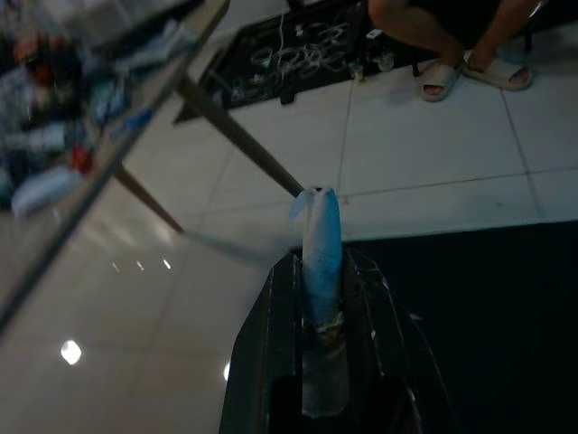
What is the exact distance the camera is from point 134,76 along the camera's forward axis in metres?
0.572

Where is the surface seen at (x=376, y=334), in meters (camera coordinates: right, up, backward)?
(0.016, -0.023, -0.071)

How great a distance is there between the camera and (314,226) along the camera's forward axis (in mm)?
102

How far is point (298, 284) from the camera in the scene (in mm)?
85

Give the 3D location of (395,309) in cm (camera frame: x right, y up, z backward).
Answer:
(2.1, -2.0, -7.7)

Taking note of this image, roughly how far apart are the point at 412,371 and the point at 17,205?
53.2 centimetres

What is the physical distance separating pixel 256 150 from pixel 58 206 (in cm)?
45.0

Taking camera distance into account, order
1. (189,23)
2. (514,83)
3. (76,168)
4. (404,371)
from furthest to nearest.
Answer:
(514,83) → (189,23) → (76,168) → (404,371)

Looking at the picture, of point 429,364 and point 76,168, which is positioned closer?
point 429,364

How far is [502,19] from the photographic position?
1.150m

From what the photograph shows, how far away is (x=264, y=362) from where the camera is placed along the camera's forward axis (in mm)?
68

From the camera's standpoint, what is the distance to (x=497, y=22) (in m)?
1.178

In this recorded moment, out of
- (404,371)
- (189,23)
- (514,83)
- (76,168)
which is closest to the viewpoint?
(404,371)

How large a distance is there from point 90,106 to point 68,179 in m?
0.137

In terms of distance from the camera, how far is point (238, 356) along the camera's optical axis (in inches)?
2.78

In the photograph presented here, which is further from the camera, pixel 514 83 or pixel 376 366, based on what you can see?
pixel 514 83

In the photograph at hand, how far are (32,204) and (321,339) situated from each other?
0.493 metres

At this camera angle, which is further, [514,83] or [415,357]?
[514,83]

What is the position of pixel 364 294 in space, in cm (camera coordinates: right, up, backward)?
(1.5, -1.7, -8.0)

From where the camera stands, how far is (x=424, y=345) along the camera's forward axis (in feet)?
0.230

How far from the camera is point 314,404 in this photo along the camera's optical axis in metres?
0.086

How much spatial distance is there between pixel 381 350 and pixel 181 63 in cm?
58.2
